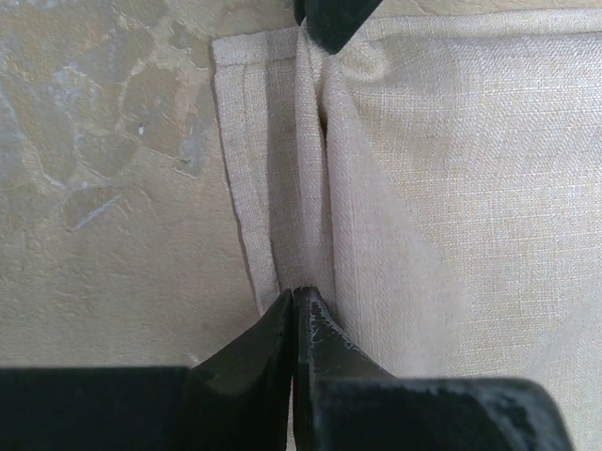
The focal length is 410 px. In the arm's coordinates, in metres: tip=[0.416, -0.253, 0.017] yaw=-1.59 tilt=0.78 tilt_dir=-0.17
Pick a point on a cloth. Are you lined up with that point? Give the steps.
Cloth: pixel (469, 162)
Where the gripper would land if lowered vertically: (300, 296)
Gap right in the picture: about 0.066 m
Gap up in the picture: about 0.051 m
Picture right, in the arm's axes = (cos(yaw), sin(yaw)) = (cos(-1.59), sin(-1.59)) = (-0.019, -1.000)
Picture up, in the arm's axes = (-sin(yaw), cos(yaw)) = (1.000, -0.019)
Move = gap right * picture right + gap up * picture up = 0.066 * (-0.019, -1.000) + 0.051 * (1.000, -0.019) = (0.050, -0.067) m
New position = tip + move = (0.416, -0.253) + (0.050, -0.067) = (0.466, -0.320) m
Length of the move = sqrt(0.050^2 + (-0.067)^2) = 0.084 m
Lined up (within 0.02 m)? 0.084 >= 0.02, so no
